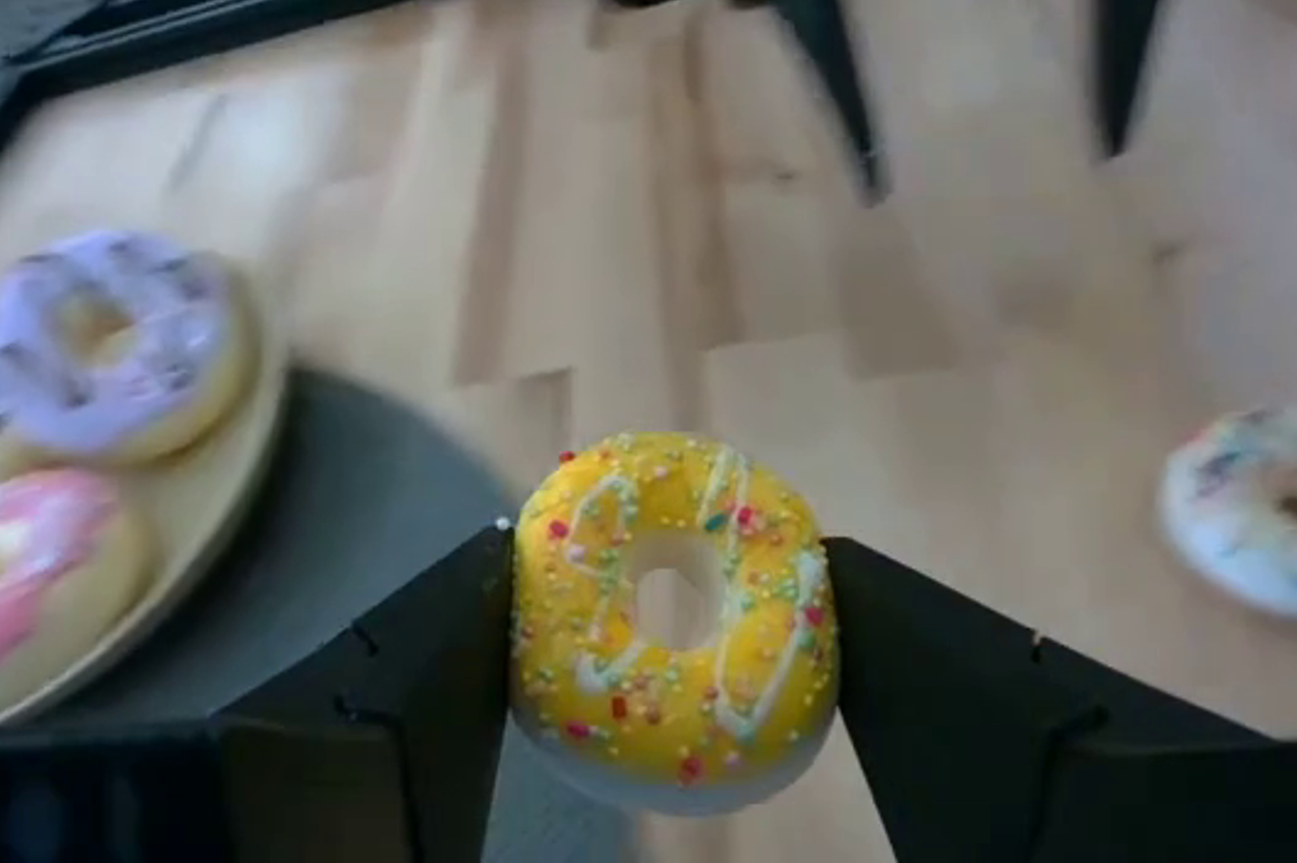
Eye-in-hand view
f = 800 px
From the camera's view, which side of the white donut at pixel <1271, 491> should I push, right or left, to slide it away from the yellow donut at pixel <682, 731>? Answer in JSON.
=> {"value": "left"}
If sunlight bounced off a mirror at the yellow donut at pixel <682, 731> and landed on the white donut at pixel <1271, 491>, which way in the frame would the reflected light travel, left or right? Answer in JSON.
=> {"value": "right"}
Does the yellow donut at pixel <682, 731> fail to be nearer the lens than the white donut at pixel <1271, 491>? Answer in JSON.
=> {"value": "no"}
